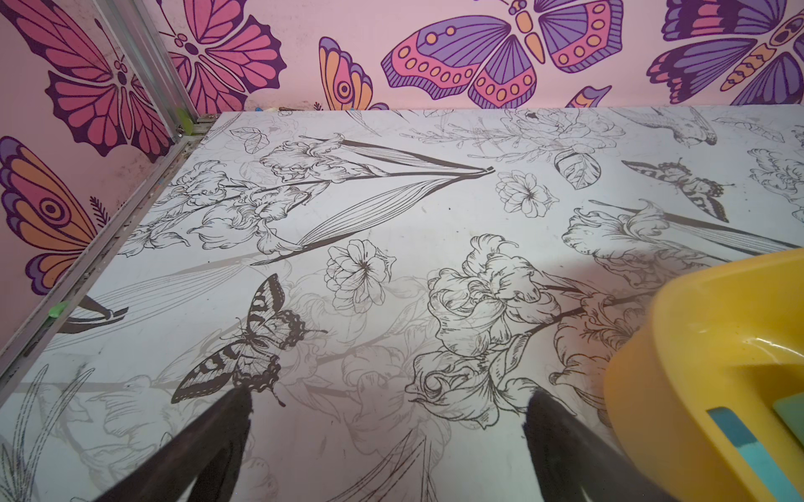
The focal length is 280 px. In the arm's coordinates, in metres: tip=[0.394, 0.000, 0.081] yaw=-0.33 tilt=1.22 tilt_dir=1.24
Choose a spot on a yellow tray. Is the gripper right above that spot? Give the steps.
Yellow tray: pixel (716, 351)
Where the gripper would land: (396, 451)
Offset right in the image ~ 0.199 m
Offset up in the image ~ 0.046 m
Image right, in the arm's axes = (cos(yaw), sin(yaw)) = (cos(-0.33), sin(-0.33)) = (0.946, -0.324)
Image up, in the arm's axes = (-sin(yaw), cos(yaw)) = (0.324, 0.946)
Move = offset right * image right + offset up * image up = 0.199 * (0.946, -0.324) + 0.046 * (0.324, 0.946) = (0.203, -0.021) m
Goal = tip + move = (0.394, 0.000) + (0.203, -0.021) = (0.597, -0.021) m
Distance to move = sqrt(0.203**2 + (-0.021)**2) = 0.204 m
Lined up (within 0.02 m)? 0.204 >= 0.02, so no
